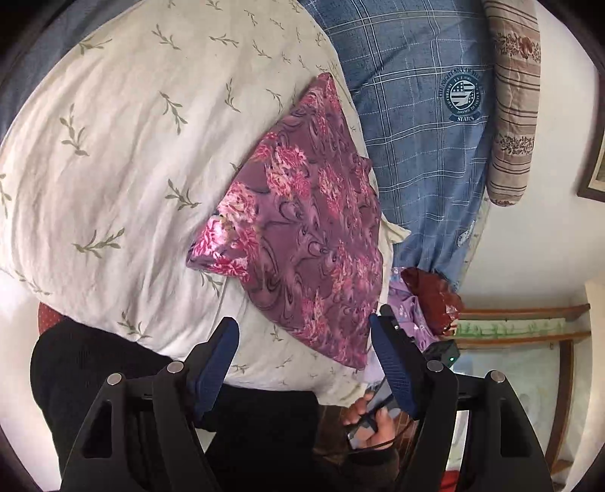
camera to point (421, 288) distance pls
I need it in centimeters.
Somewhere near 92.8 cm.
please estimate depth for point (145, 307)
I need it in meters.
Close to 0.114 m.
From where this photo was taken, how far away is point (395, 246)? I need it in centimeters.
Maybe 89.4 cm.
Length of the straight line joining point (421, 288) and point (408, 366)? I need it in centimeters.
Close to 98.6 cm.
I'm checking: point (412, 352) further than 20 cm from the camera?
no
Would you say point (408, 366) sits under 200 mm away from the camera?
yes
